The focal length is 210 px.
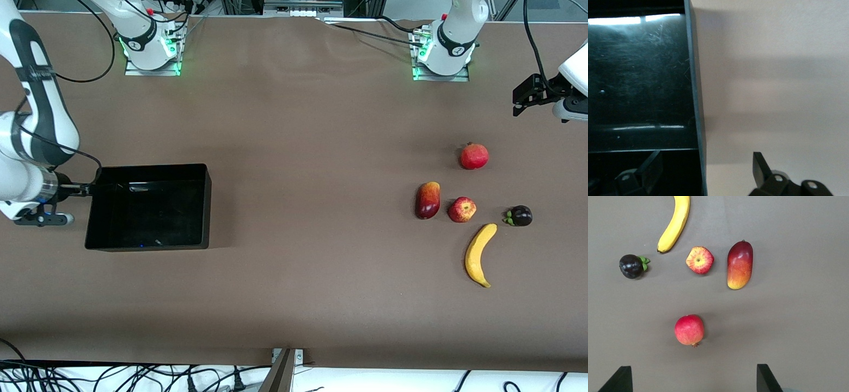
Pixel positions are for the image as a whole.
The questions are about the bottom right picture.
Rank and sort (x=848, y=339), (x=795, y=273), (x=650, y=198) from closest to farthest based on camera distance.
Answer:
(x=650, y=198) < (x=795, y=273) < (x=848, y=339)

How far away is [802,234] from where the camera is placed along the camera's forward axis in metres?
0.550

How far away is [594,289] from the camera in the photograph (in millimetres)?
568

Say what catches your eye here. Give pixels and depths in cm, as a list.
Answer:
- elongated dark-red-and-orange mango (740,263): 50.7 cm

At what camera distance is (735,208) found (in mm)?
534

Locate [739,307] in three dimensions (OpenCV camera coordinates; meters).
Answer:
(0.058, 0.037, 0.585)

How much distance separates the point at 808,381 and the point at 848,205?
1.621 ft

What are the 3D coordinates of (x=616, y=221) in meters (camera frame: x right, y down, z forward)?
(-0.267, -0.190, 0.534)

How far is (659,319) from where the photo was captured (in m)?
0.588

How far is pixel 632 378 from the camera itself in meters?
0.622

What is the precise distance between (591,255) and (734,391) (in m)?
0.559

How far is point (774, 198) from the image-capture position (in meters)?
0.531

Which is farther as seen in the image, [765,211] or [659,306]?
[659,306]

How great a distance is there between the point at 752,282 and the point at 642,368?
406 mm

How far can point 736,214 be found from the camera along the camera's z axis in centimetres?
53.7

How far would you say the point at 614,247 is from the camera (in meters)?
0.546

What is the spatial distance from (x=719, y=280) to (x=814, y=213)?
296 mm

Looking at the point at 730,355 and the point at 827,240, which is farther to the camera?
the point at 730,355
